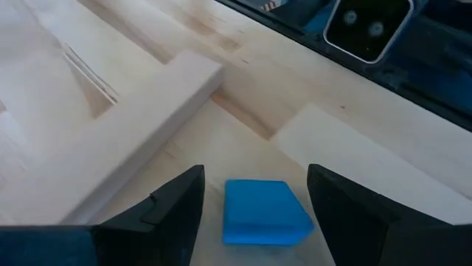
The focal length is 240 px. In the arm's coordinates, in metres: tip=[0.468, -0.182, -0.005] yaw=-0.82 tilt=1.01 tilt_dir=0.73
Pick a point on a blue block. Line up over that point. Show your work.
Blue block: at (263, 211)
Spot straight below the gripper: (259, 176)
Gap right in the picture ~ 0.000 m
Gap up in the picture ~ -0.019 m
Picture right, in the arm's axes = (cos(yaw), sin(yaw)) = (cos(-0.82), sin(-0.82)) = (0.682, -0.731)
Picture up, in the arm's axes = (-sin(yaw), cos(yaw)) = (0.731, 0.682)
Move = gap right * picture right + gap up * picture up = 0.000 * (0.682, -0.731) + (-0.019) * (0.731, 0.682) = (-0.014, -0.013) m
Goal = tip + move = (0.468, -0.182) + (-0.014, -0.013) = (0.454, -0.195) m
Length of the move = sqrt((-0.014)**2 + (-0.013)**2) = 0.019 m
Lined up before moving (within 0.02 m)? 0.019 < 0.02, so yes
